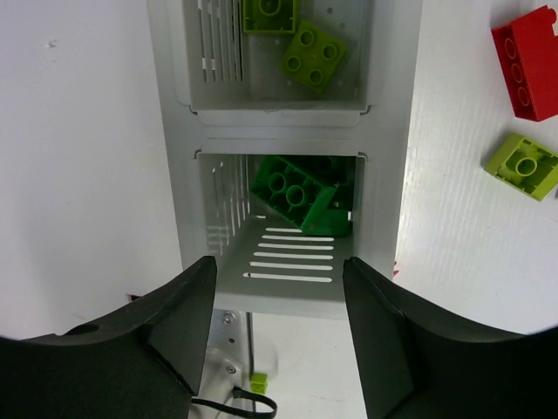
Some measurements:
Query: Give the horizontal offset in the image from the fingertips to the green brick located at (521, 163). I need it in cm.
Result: 17.0 right
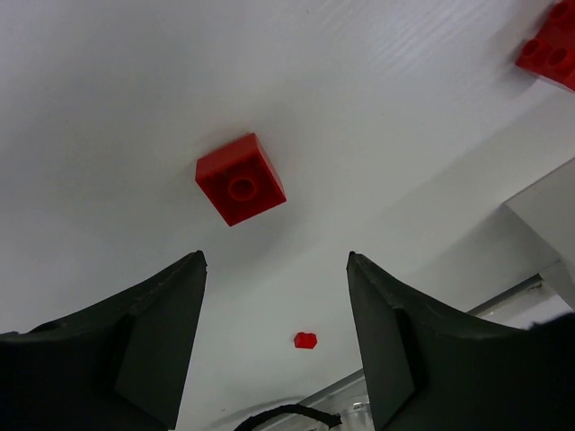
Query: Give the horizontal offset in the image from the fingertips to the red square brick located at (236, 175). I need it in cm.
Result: 1.8 left
